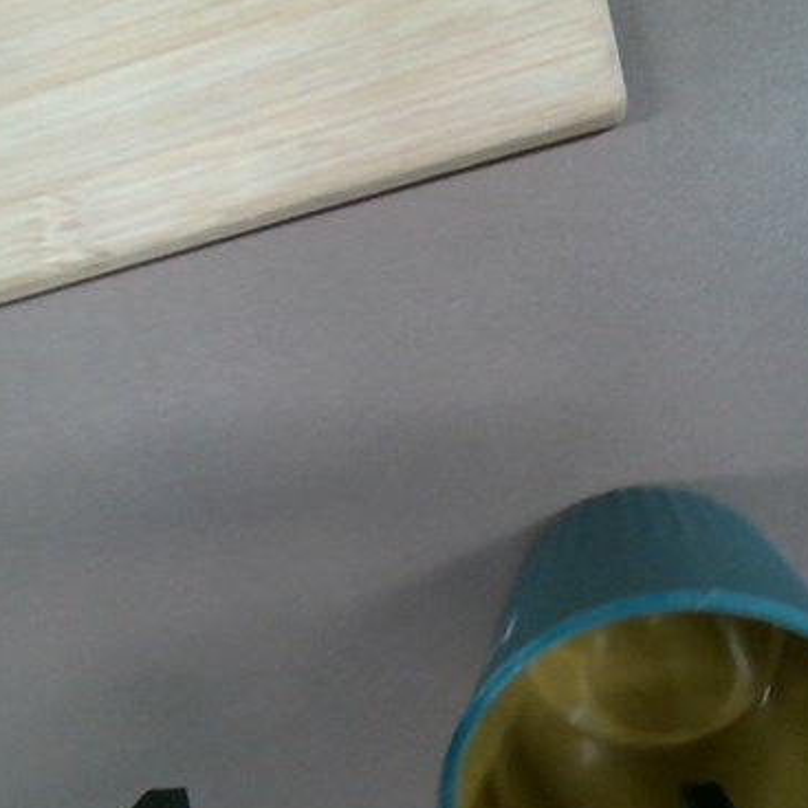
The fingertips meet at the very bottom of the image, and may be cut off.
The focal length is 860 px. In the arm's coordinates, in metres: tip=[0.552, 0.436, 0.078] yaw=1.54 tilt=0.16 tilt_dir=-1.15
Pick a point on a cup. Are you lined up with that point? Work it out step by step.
Cup: pixel (665, 654)
Going straight down, the gripper lands at: (489, 656)
Gap right in the image ≈ 0.047 m
Gap up in the image ≈ 0.005 m
Image right, in the arm's axes = (cos(yaw), sin(yaw)) = (cos(1.54), sin(1.54)) = (0.031, 1.000)
Image up, in the arm's axes = (-sin(yaw), cos(yaw)) = (-1.000, 0.031)
Move = gap right × image right + gap up × image up = 0.047 × (0.031, 1.000) + 0.005 × (-1.000, 0.031) = (-0.004, 0.047) m
Goal = tip + move = (0.552, 0.436) + (-0.004, 0.047) = (0.548, 0.483) m
Length of the move = √((-0.004)² + 0.047²) = 0.047 m
Lined up (within 0.02 m)? 0.047 ≥ 0.02, so no
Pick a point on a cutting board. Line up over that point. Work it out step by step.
Cutting board: pixel (142, 108)
Going straight down, the gripper lands at: (489, 656)
Gap right in the image ≈ -0.080 m
Gap up in the image ≈ 0.142 m
Image right, in the arm's axes = (cos(yaw), sin(yaw)) = (cos(1.54), sin(1.54)) = (0.031, 1.000)
Image up, in the arm's axes = (-sin(yaw), cos(yaw)) = (-1.000, 0.031)
Move = gap right × image right + gap up × image up = -0.080 × (0.031, 1.000) + 0.142 × (-1.000, 0.031) = (-0.144, -0.076) m
Goal = tip + move = (0.552, 0.436) + (-0.144, -0.076) = (0.408, 0.360) m
Length of the move = √((-0.144)² + (-0.076)²) = 0.163 m
Lined up already (within 0.02 m)? 0.163 ≥ 0.02, so no
